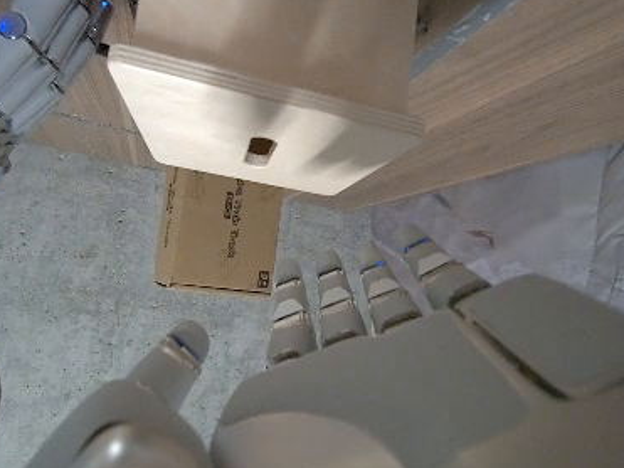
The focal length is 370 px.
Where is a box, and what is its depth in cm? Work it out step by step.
Location: (221, 209)
Opposite edges: (159, 225), (276, 241)
Size in pixels = √((276 - 159)² + (241 - 225)²) = 118 px
True size ≈ 15.2 cm
Distance from the camera = focal length × true size / size in pixels = 370 × 15.2 / 118 = 47.7 cm
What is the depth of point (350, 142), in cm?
20.3
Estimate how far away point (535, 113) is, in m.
0.37
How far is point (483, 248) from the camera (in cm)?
55.1
